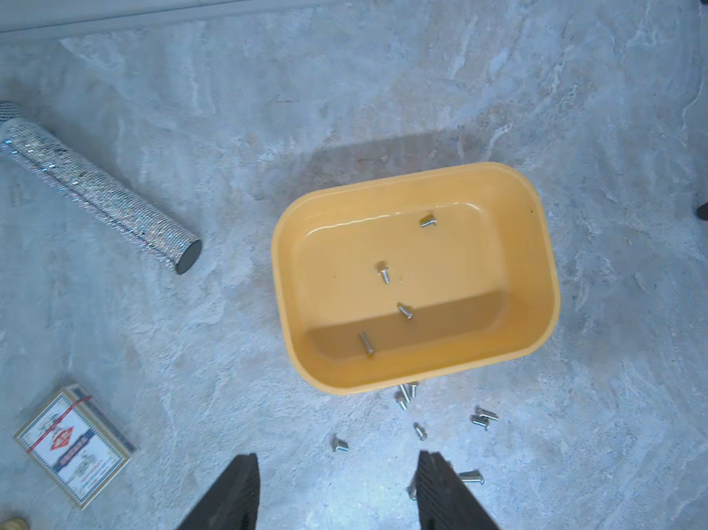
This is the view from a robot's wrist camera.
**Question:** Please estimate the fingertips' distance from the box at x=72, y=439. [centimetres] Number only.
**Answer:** 32.3

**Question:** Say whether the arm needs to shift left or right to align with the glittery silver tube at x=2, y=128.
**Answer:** left

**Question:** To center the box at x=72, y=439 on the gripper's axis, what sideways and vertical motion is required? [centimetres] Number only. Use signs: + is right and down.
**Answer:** [-24.0, 16.8]

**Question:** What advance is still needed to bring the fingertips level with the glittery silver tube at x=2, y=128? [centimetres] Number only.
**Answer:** 24.4

